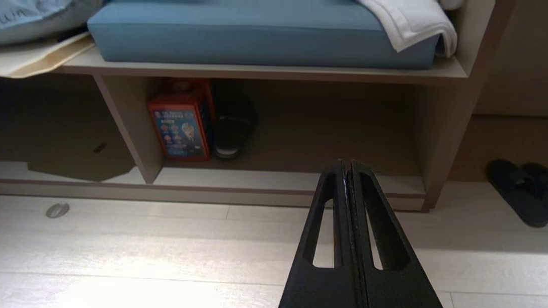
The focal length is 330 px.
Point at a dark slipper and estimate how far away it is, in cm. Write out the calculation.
Pixel: (512, 181)
Edge pixels: (507, 202), (534, 180)
Size in pixels = sqrt((534 - 507)**2 + (202 - 180)**2) = 35 px
True size ~ 10.8 cm
Distance from the camera = focal length * true size / size in pixels = 330 * 10.8 / 35 = 101.8 cm
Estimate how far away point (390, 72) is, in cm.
67.9
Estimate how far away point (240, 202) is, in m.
0.95
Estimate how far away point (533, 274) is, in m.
0.82
